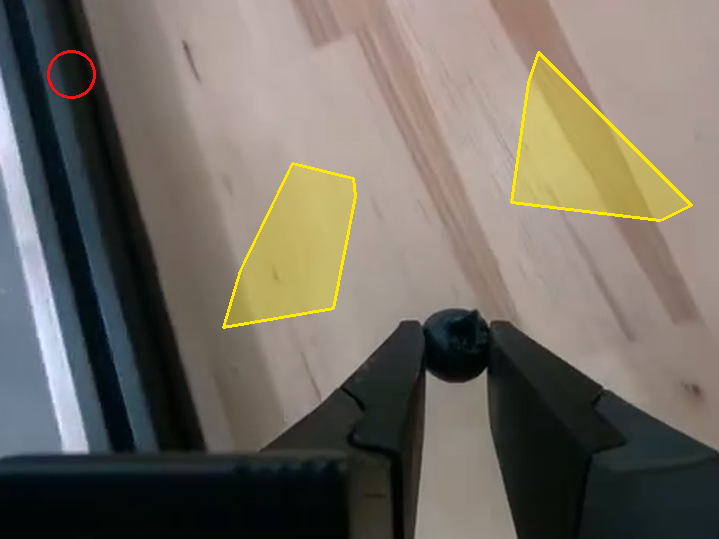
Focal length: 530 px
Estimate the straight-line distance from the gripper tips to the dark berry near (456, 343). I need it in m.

0.008m.

